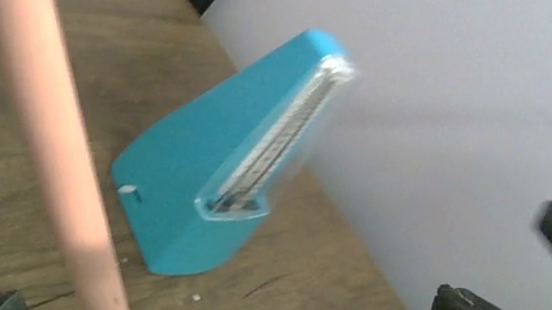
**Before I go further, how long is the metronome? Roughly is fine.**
I'd guess 18 centimeters.

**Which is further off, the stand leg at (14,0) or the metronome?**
the metronome

